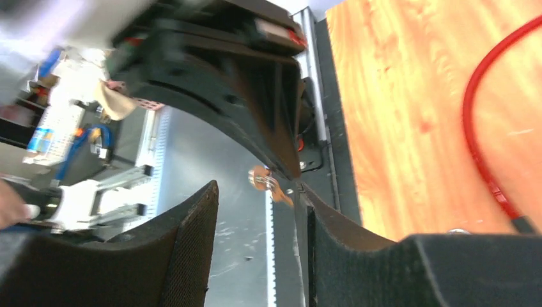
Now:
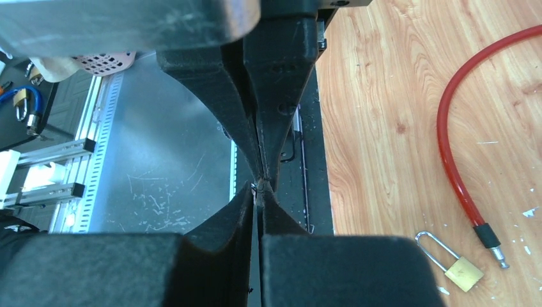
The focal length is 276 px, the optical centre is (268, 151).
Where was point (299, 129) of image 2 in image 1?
[326, 138]
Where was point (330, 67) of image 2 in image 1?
[351, 76]
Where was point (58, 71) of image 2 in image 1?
[120, 110]
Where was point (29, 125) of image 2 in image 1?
[102, 157]
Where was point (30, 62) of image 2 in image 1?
[100, 105]
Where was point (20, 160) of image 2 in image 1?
[97, 188]
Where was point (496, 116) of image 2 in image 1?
[529, 103]
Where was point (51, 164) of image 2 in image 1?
[118, 189]
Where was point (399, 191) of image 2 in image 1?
[427, 189]
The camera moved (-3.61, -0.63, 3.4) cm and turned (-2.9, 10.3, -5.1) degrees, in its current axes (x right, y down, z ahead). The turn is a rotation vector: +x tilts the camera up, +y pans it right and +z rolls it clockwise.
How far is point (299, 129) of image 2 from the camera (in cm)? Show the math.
Same point in image 1: (326, 138)
Lens distortion: small
Corrected for the turn = (326, 138) rotated by (2.9, -10.3, 5.1) degrees = (277, 127)
Shift in x = 277 - 299 = -22 px
Pixels from centre = 277 - 268 = 9 px
Depth = (focal length · move right - pixels from centre · move ahead) / shift = (276 · (-3.61) - 9 · 3.4) / (-22) = (-996.36 - 30.6) / (-22) = -1026.96 / (-22) = 46.7 cm
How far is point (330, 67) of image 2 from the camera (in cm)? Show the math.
Same point in image 1: (351, 76)
Lens distortion: small
Corrected for the turn = (351, 76) rotated by (2.9, -10.3, 5.1) degrees = (307, 69)
Shift in x = 307 - 330 = -23 px
Pixels from centre = 307 - 268 = 39 px
Depth = (focal length · move right - pixels from centre · move ahead) / shift = (276 · (-3.61) - 39 · 3.4) / (-23) = (-996.36 - 132.6) / (-23) = -1128.96 / (-23) = 49.1 cm
